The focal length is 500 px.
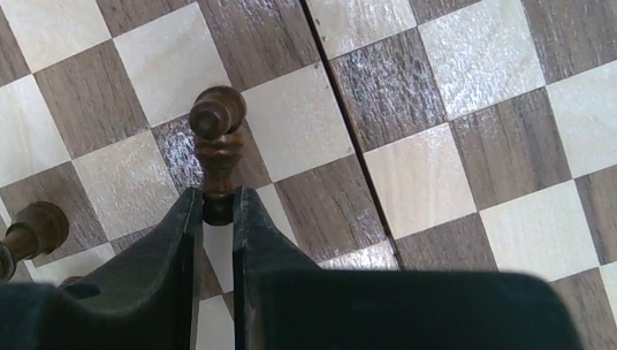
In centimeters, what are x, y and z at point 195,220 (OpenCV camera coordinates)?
(-2.6, 1.0, 11.4)

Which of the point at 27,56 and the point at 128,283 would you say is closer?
the point at 128,283

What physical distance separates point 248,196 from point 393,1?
0.234 ft

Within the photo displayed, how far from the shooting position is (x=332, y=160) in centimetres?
15.9

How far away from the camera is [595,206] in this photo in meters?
0.17

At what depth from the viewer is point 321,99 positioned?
0.506 feet

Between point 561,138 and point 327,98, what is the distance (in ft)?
0.23

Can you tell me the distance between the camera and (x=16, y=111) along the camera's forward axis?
0.497ft

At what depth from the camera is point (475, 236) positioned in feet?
0.55

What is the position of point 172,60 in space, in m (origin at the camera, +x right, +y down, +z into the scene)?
(-0.042, -0.035, 0.149)

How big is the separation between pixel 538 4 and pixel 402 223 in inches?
3.00

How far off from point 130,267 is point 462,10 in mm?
119

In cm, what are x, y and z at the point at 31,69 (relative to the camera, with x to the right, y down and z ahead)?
(-8.9, -3.4, 14.8)

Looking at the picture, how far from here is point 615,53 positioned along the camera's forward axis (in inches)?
6.09

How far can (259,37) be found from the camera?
0.487ft

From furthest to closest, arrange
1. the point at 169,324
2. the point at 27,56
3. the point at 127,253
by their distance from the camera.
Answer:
the point at 27,56 → the point at 127,253 → the point at 169,324

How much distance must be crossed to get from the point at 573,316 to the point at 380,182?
77 mm

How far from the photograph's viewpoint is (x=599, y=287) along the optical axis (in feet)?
0.57

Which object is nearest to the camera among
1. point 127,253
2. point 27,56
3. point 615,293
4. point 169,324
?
point 169,324

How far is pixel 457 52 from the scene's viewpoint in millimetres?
152

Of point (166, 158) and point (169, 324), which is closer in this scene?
point (169, 324)

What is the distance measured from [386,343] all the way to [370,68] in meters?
0.13

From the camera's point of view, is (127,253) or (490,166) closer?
(127,253)
